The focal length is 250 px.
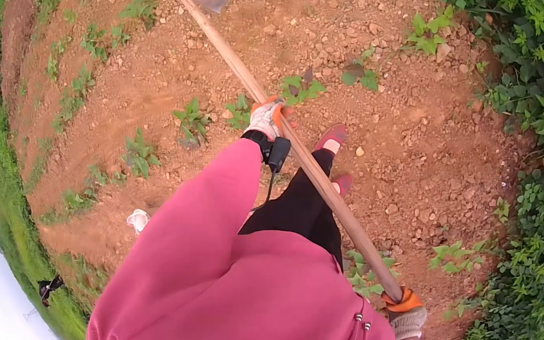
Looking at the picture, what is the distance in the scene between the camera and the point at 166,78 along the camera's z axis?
1286 millimetres

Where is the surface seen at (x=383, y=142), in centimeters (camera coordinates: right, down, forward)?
(50.2, -11.2, 102.7)

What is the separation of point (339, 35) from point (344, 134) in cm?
42.8

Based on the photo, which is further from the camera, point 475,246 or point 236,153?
point 475,246

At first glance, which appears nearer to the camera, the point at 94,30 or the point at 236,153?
the point at 236,153

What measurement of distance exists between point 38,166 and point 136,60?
93.77 inches

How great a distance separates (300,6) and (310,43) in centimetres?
22.5

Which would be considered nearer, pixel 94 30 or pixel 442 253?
pixel 442 253

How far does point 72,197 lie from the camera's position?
1610mm

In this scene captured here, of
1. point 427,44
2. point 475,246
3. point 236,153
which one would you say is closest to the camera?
point 236,153

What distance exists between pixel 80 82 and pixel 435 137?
84.39 inches

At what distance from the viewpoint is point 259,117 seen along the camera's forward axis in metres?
0.508

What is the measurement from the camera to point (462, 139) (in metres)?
0.887

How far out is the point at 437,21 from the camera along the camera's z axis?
2.105 feet

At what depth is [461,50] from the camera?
2.372ft

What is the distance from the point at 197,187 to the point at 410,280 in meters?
1.449

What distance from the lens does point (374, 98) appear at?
945 mm

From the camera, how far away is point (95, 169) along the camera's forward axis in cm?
148.5

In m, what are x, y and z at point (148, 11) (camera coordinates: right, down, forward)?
(-0.693, -0.859, 1.038)

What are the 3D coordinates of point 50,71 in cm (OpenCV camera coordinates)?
(-221.4, -89.1, 156.3)

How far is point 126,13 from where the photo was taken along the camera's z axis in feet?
3.374

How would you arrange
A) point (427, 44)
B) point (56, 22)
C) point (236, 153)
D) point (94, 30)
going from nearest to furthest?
point (236, 153) → point (427, 44) → point (94, 30) → point (56, 22)

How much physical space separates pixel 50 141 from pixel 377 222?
2881mm
